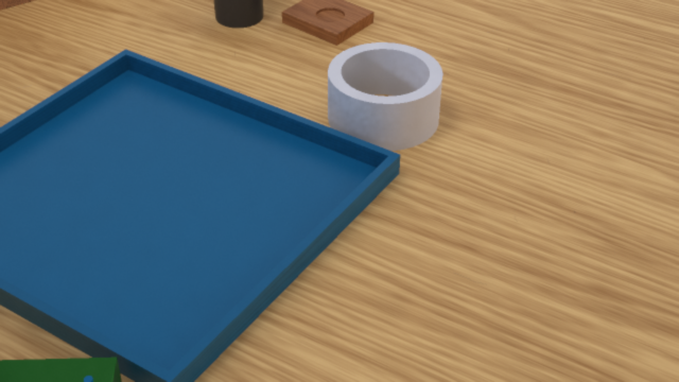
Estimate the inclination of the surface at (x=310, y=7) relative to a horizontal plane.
1°
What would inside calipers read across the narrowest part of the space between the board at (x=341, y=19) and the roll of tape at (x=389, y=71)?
8.2 centimetres
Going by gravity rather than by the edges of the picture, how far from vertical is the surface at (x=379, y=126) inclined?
0°
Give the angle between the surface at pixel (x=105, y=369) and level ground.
0°
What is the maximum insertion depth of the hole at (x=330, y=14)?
0.3 centimetres
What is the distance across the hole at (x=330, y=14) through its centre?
3.0 centimetres
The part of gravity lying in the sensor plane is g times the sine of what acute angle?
51°
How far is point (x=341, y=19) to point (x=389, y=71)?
13.0 centimetres
